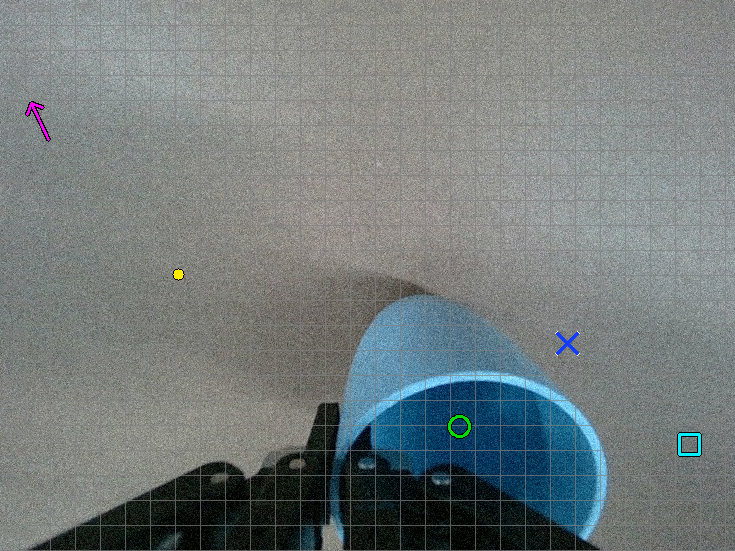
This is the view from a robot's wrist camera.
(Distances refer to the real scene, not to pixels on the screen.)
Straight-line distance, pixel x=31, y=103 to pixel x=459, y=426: 243 mm.
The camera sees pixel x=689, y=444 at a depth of 238 mm.
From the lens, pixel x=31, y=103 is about 203 mm away.
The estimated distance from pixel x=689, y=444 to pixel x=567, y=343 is 92 mm.
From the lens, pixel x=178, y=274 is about 221 mm away.
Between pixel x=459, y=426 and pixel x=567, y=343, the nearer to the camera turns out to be pixel x=459, y=426.
